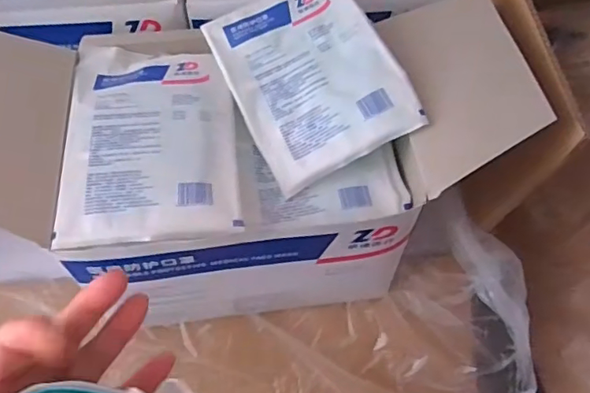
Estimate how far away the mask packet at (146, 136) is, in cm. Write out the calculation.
Edges: (114, 47), (114, 244)
True size ≈ 15.2 cm
Size in the image = 244 - 47 = 197 px
Focal length ≈ 530 px
Depth = focal length × true size / size in the image = 530 × 15.2 / 197 = 40.9 cm
